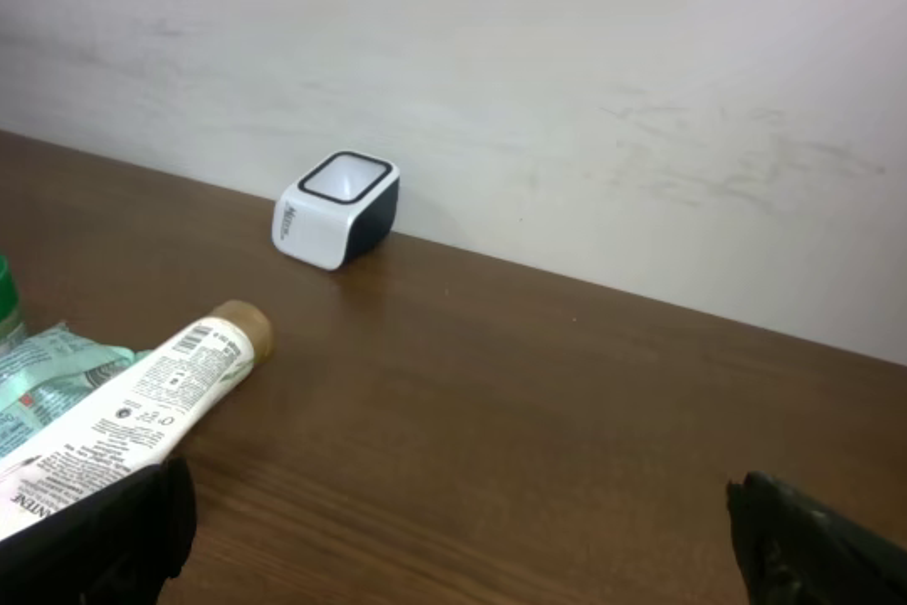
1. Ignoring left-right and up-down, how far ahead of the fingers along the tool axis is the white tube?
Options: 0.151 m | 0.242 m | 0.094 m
0.151 m
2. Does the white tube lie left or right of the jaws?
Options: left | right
left
